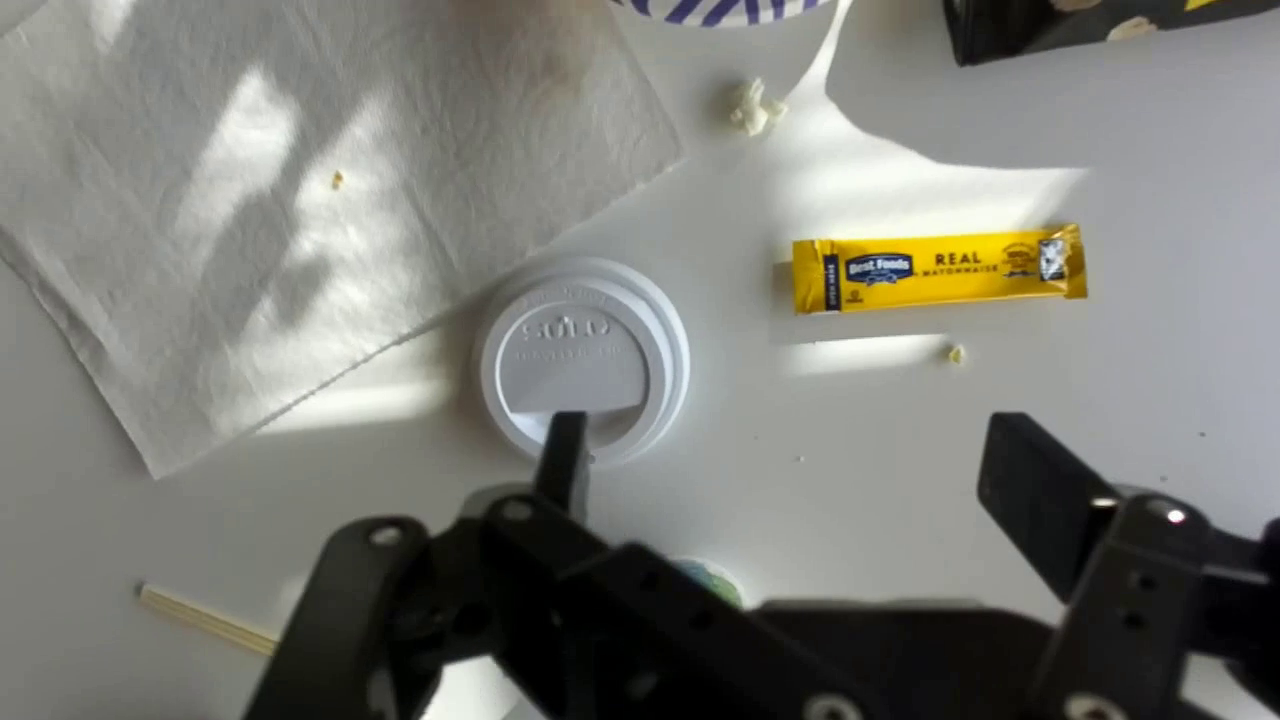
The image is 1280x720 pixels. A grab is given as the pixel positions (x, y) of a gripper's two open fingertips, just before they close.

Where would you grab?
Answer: [[710, 79], [800, 142]]

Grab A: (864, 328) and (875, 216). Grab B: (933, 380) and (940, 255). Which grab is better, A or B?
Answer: A

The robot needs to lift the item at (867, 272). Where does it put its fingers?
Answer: [[930, 327], [934, 207]]

